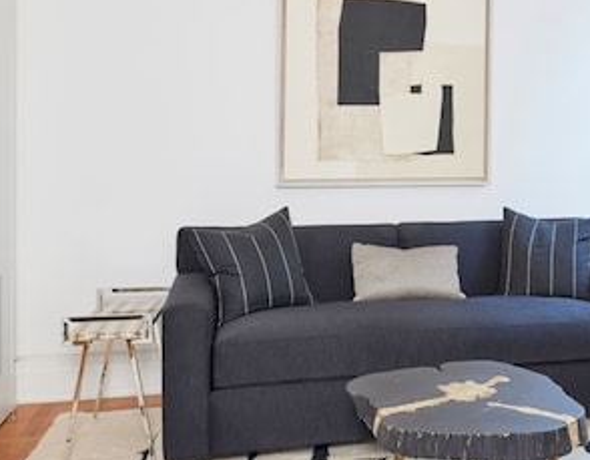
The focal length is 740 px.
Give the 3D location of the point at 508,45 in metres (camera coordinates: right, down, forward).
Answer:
(1.16, -1.00, 3.85)

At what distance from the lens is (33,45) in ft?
12.0

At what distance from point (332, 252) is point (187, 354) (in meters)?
0.97

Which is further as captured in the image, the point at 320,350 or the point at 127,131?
the point at 127,131

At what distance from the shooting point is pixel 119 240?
3.77m

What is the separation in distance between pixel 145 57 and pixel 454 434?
8.03 ft

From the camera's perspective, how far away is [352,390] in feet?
8.05

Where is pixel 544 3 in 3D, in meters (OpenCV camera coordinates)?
(1.38, -1.25, 3.85)

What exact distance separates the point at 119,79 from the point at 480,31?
6.08ft

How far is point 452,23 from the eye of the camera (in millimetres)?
3772

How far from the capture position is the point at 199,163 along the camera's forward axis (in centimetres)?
376

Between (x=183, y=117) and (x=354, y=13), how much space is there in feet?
3.29

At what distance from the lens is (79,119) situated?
3.70 m

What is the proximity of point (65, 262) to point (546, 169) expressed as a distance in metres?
2.50

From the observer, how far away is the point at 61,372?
3835 millimetres

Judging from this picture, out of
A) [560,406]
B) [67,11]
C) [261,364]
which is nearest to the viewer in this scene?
[560,406]

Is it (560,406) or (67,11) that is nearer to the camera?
(560,406)

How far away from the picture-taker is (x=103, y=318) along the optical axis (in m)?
3.09

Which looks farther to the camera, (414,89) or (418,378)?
(414,89)

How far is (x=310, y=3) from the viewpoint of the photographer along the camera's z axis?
3.69 metres

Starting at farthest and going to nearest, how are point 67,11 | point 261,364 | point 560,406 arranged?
1. point 67,11
2. point 261,364
3. point 560,406

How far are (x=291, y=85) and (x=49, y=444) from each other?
6.18 feet

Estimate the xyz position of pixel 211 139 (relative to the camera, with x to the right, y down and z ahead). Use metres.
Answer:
(-0.40, -0.45, 3.76)
